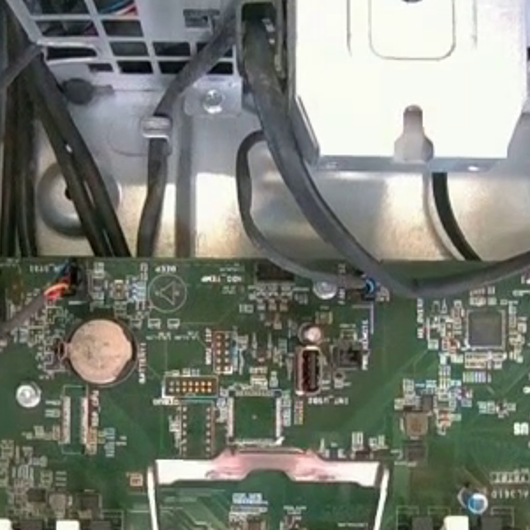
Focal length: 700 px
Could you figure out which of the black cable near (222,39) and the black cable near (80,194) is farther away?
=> black cable near (80,194)
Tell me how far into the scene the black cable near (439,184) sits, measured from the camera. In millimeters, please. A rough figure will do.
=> 229
